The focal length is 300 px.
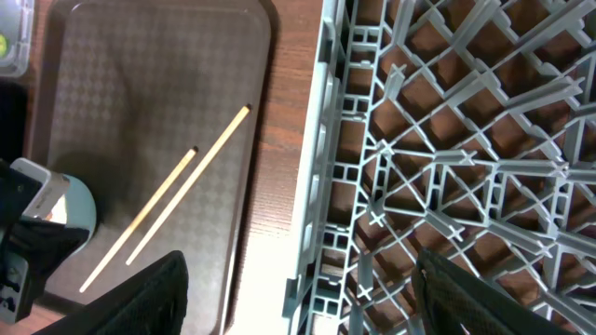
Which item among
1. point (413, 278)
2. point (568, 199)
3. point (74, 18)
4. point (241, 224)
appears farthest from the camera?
point (74, 18)

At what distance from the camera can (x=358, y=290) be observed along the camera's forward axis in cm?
21.9

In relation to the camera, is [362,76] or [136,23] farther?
[136,23]

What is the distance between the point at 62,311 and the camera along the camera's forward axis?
0.39 metres

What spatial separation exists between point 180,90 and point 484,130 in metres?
0.32

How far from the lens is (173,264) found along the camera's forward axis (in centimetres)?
8.4

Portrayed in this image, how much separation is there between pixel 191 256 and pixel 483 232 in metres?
0.30

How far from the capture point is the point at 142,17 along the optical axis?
0.36 metres

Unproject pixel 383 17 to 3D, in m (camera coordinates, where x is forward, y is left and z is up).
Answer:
(0.284, -0.083, 0.141)

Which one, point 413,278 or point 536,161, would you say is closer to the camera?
point 413,278

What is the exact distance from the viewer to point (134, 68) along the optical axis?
36.3cm

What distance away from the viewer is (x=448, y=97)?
10.74 inches

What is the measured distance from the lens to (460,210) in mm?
277

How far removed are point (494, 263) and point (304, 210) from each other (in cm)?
19.7

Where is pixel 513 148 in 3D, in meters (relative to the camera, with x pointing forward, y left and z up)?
(0.270, -0.197, 0.016)

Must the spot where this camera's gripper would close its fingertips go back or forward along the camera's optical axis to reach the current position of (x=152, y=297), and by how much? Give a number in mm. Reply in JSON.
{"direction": "back", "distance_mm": 25}

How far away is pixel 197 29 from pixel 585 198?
41.3 cm

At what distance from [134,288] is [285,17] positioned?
0.32m

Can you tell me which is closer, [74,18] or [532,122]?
[532,122]

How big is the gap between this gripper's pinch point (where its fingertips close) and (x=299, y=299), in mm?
173

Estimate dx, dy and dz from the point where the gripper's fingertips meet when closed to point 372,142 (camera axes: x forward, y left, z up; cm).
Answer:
(19.8, -7.6, 5.7)

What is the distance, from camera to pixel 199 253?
0.34 m

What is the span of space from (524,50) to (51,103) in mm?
531

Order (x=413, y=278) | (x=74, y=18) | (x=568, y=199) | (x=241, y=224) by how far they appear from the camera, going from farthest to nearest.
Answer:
(x=74, y=18), (x=241, y=224), (x=568, y=199), (x=413, y=278)

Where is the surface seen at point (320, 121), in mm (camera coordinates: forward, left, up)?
(219, -19, 32)

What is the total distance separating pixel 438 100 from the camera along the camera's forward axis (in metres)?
0.28

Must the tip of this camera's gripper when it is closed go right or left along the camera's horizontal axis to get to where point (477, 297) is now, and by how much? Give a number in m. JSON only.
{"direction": "right", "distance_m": 0.040}
